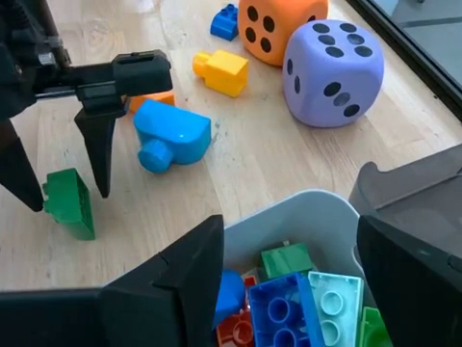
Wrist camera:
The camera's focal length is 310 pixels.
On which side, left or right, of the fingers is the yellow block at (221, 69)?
left
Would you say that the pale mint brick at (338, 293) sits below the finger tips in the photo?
yes
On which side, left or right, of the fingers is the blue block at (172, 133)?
left
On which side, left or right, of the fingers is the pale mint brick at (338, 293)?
right
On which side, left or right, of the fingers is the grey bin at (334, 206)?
right
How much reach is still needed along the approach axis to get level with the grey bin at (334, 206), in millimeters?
77 millimeters
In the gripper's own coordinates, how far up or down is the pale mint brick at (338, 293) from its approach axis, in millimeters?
down by 67 millimeters
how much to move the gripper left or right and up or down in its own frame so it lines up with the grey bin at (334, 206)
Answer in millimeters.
right by 33 millimeters, then down by 30 millimeters
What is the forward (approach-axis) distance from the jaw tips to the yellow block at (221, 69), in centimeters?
24.0 centimeters
